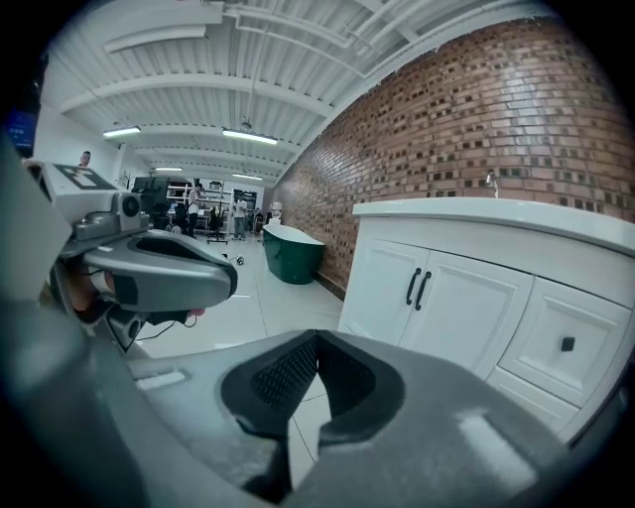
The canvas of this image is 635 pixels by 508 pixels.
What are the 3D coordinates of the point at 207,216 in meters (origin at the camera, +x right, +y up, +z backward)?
(-4.088, 1.356, -4.717)

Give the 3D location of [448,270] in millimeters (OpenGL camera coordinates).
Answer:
(356, -46, -334)

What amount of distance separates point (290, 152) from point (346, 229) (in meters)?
3.84

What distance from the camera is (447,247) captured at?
34.3 cm

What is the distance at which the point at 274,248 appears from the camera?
1.84 metres

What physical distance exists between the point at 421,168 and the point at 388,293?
0.89 metres

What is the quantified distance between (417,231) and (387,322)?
34.4cm

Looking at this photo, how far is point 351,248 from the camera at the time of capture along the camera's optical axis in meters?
1.45

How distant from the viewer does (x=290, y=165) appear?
3947 millimetres

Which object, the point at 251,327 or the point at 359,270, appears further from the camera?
the point at 251,327

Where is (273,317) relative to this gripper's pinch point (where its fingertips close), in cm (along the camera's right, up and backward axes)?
(-32.6, -41.2, -91.9)

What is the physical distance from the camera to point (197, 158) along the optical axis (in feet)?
12.85

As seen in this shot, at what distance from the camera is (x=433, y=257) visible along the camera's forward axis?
1.251 feet

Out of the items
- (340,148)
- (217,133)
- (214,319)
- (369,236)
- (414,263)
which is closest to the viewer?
(414,263)

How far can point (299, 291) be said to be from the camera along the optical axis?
62.55 inches

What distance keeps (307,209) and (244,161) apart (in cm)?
370.5

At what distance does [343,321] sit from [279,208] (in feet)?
12.09

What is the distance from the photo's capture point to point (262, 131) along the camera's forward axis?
2903mm

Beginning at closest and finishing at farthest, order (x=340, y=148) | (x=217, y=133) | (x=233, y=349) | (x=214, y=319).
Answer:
1. (x=233, y=349)
2. (x=214, y=319)
3. (x=340, y=148)
4. (x=217, y=133)

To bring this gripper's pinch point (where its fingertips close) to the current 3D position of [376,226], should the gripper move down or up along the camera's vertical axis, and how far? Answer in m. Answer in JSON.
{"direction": "up", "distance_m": 0.165}

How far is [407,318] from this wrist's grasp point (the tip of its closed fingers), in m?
0.47

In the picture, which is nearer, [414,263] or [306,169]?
[414,263]

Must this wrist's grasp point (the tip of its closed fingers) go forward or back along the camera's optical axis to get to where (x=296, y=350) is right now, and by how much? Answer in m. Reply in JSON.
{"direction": "back", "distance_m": 0.026}

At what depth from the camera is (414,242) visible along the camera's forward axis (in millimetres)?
443

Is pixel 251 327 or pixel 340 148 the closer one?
pixel 251 327

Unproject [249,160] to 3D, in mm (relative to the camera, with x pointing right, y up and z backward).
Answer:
(-2292, 3090, -4242)

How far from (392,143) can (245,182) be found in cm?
566.9
